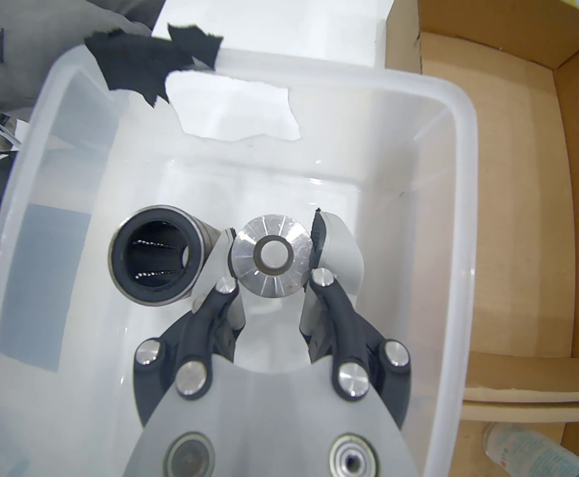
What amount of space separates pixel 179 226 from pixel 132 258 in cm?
3.3

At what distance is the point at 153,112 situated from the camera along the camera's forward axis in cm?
13.3

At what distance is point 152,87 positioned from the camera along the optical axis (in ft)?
0.364

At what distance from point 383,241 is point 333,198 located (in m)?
0.060

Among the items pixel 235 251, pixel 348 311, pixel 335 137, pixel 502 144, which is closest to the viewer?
pixel 348 311

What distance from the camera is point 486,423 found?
153 millimetres

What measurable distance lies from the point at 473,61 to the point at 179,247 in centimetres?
33.4

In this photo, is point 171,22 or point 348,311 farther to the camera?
point 171,22

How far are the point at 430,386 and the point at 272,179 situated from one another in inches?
6.49

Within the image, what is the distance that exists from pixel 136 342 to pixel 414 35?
311mm

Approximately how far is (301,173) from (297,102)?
7.8cm

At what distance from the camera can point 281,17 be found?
0.215m

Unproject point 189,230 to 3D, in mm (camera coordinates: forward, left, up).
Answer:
(109, 49, -1)

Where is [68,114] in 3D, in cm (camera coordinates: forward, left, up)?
(10.0, 10.9, 5.8)

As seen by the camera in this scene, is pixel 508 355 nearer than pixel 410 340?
No

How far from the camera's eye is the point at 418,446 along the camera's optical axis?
7.6 centimetres

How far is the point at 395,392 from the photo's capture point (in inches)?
2.37

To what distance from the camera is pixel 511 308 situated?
0.168 m

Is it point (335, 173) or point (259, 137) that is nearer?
point (259, 137)

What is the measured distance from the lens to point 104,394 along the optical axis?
6.27 inches

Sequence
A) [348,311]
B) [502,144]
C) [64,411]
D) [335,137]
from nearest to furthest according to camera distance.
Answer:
[348,311]
[335,137]
[64,411]
[502,144]

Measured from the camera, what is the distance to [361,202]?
7.14 inches

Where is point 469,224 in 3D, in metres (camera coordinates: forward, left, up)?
(0.082, -0.074, 0.002)
